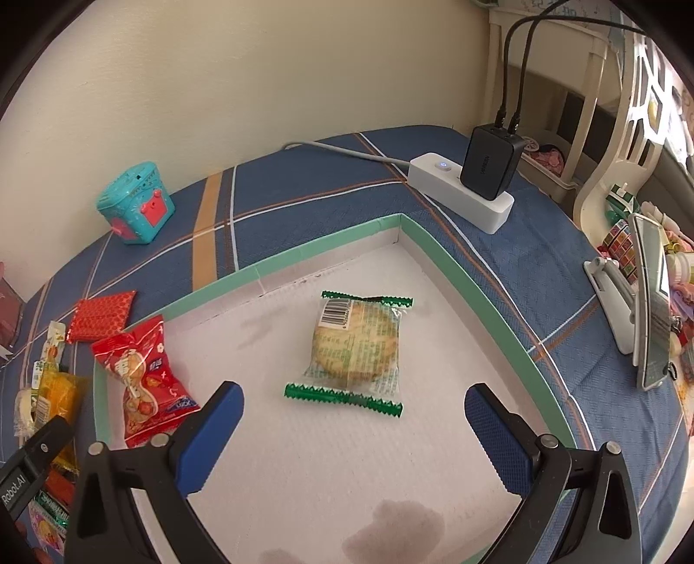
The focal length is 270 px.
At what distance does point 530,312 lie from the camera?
0.18 metres

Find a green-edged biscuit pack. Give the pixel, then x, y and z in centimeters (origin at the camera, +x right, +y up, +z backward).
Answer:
(356,347), at (0.3, -2.3, -15.0)

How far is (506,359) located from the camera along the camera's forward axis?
14.9 cm

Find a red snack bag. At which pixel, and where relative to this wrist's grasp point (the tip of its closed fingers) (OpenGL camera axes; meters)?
(141,382), offset (-0.139, -0.014, 0.000)

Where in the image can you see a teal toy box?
[134, 201]

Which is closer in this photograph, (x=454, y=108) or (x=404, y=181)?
(x=404, y=181)

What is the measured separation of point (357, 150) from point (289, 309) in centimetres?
26.1

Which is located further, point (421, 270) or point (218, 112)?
point (218, 112)

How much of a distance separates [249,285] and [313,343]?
75 mm

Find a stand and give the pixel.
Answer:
(611, 306)

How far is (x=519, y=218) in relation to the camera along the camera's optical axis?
0.24 m

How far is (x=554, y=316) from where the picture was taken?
0.586ft

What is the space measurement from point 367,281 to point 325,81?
0.32m

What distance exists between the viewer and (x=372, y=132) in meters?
0.36

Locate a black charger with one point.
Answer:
(470, 186)

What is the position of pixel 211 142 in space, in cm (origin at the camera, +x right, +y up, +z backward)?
(-20.2, 23.5, -29.1)

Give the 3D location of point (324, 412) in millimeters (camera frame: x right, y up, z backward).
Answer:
(-17, -65, -152)

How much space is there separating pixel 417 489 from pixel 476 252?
19.2cm

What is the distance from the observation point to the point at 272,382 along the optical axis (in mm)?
163

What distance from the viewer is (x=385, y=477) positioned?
0.13 m

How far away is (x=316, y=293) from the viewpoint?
199 mm

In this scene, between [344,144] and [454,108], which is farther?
[454,108]
